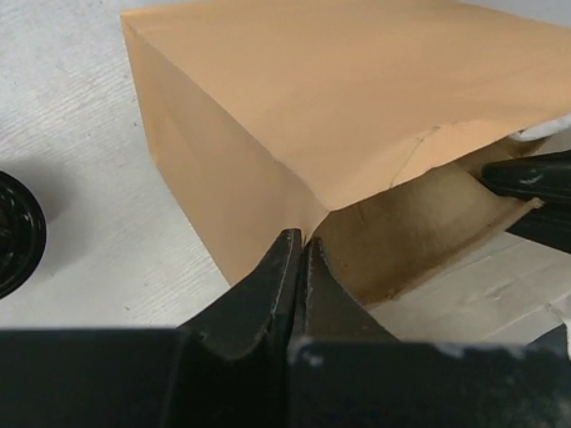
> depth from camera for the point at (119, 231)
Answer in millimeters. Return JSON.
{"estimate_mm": 423}
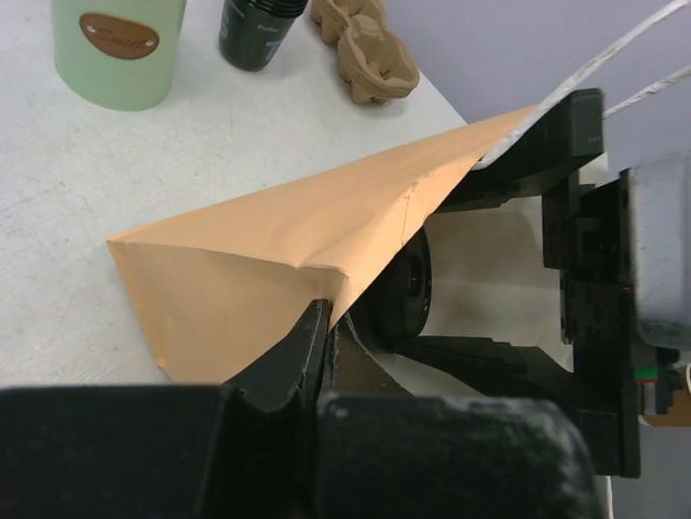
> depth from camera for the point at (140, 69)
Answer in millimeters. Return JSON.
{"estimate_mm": 380}
